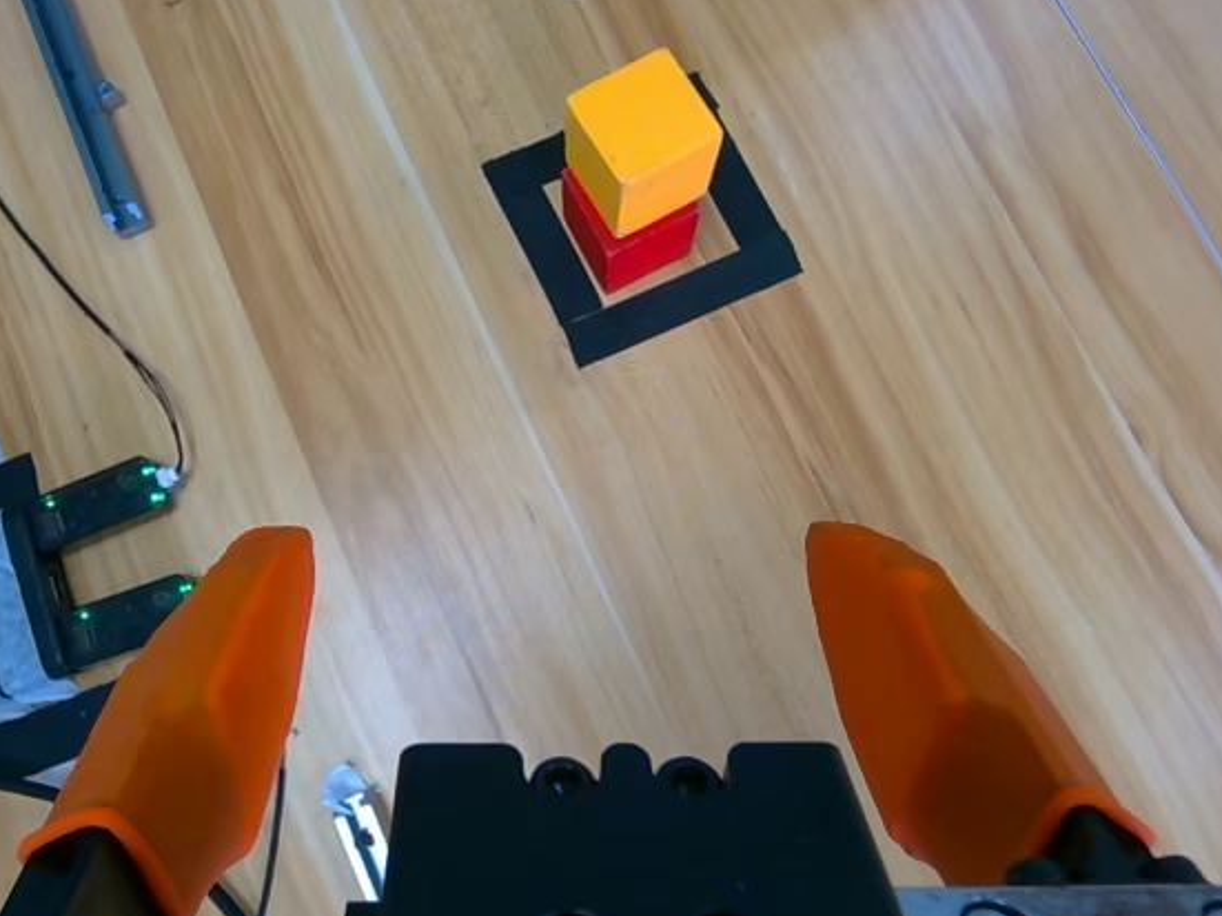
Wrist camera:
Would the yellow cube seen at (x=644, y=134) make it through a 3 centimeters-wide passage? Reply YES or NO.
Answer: NO
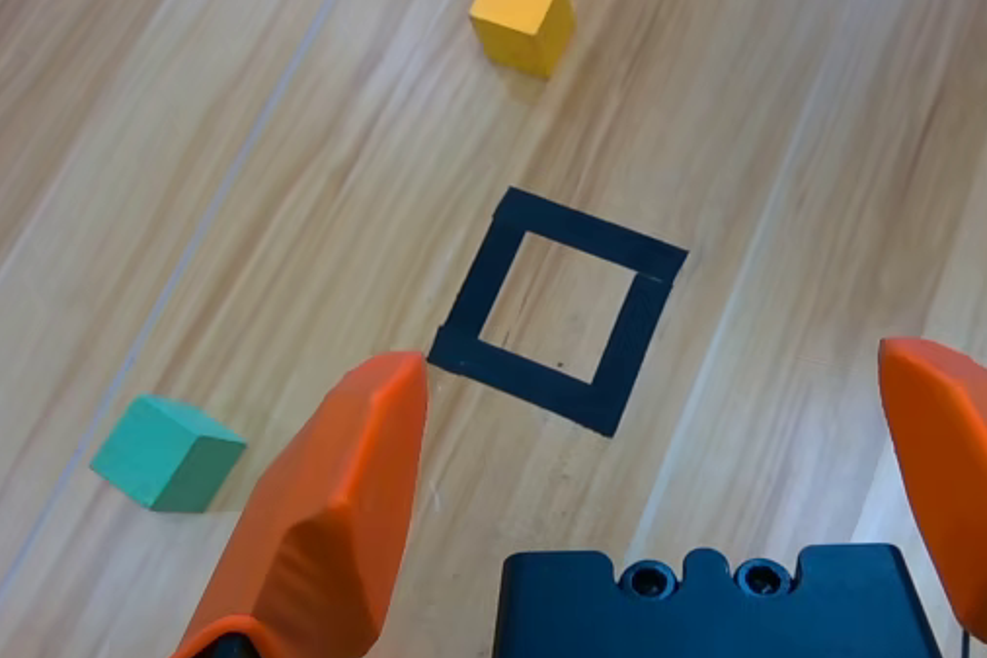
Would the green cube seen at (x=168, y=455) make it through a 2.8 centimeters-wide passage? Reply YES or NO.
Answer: NO
